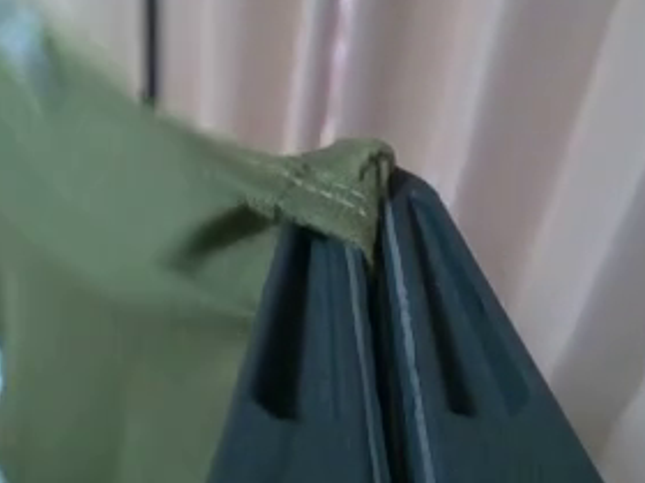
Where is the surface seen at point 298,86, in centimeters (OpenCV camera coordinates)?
(-3.1, -21.5, 102.9)

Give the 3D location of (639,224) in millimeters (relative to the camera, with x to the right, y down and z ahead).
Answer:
(327, -18, 777)

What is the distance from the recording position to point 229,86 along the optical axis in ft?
3.772

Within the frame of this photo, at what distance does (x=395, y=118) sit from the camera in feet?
3.189

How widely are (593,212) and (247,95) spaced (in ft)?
1.833

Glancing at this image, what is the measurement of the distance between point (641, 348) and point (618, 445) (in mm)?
175

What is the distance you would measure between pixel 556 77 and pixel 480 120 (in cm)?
9.4

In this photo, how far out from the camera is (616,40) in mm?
754

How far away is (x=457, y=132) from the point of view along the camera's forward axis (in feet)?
2.949

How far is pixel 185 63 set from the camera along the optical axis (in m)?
1.222

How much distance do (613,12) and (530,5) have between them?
81mm

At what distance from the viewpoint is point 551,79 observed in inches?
31.92

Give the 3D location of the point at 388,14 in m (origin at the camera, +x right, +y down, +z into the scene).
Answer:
(0.079, -0.269, 0.883)

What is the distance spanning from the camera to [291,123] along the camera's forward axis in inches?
45.89

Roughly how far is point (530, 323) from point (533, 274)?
0.064m

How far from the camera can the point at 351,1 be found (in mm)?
893

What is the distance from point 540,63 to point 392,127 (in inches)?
9.14

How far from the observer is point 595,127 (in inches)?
31.83
